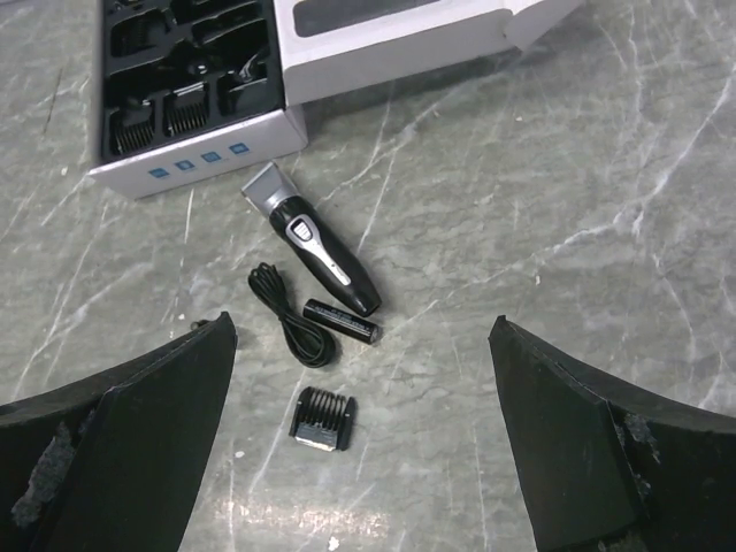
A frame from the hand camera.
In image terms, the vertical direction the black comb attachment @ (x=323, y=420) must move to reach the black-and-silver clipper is up.
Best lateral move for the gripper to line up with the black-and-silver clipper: left.
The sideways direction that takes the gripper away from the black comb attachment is right.
